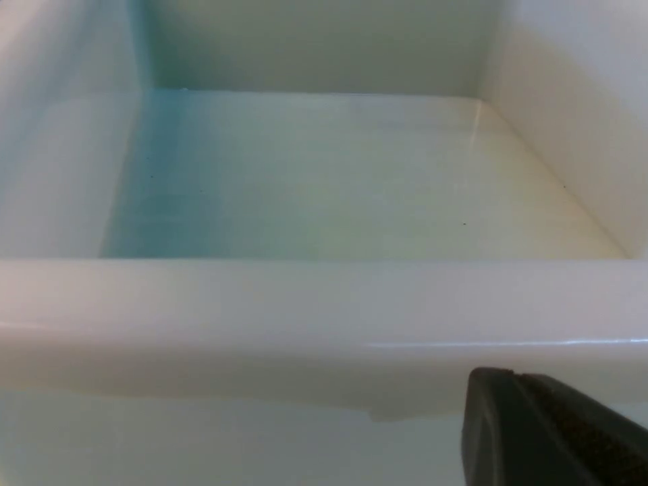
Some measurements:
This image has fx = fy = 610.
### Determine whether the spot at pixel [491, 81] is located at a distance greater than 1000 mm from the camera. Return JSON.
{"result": false}

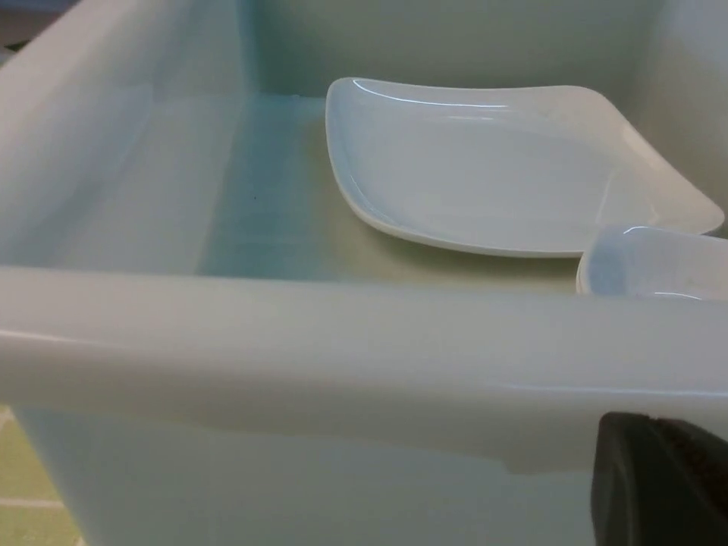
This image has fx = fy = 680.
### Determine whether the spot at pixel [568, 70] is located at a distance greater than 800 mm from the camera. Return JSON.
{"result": false}

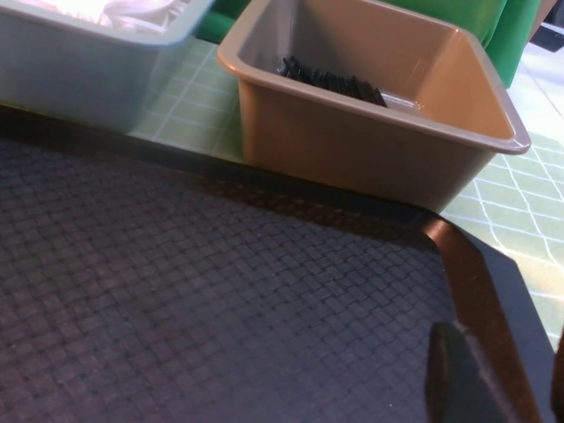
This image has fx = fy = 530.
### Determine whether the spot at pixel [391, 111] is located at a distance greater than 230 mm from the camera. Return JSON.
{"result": true}

